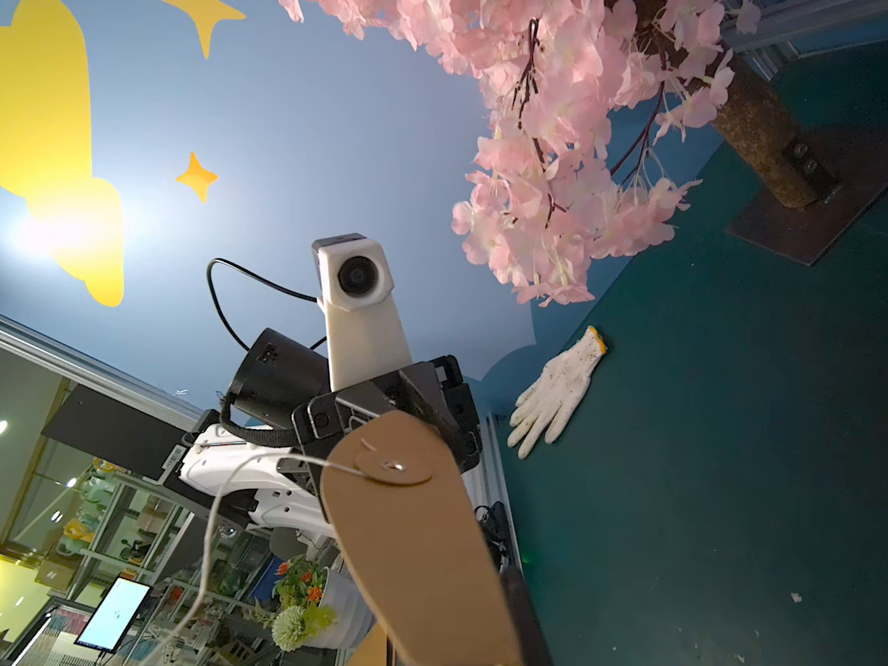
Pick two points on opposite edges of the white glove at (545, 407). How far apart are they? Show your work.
Physical size: about 22.9 cm
Edges: (514, 446), (602, 339)
Apparent size = sqrt((602 - 514)^2 + (446 - 339)^2) = 139 px
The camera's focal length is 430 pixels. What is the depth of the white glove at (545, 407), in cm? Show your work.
Distance from the camera = focal length * physical size / apparent size = 430 * 22.9 / 139 = 70.8 cm
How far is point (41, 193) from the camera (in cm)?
63.4
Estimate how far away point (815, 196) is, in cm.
45.5
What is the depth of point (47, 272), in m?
0.681
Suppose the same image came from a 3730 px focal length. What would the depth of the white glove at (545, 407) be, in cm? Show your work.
Distance from the camera = focal length * physical size / apparent size = 3730 * 22.9 / 139 = 614.5 cm
